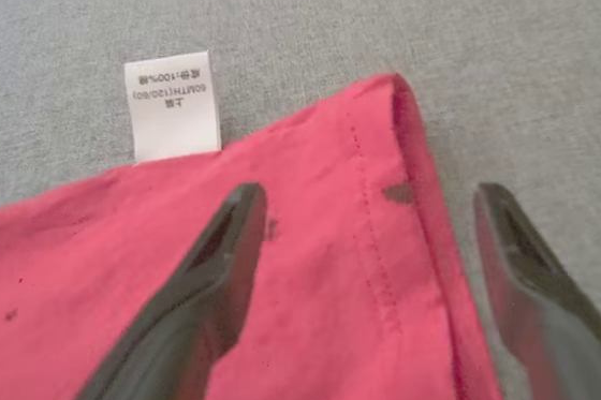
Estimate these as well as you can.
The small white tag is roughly 0.028 m across.
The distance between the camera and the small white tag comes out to 0.171 m.
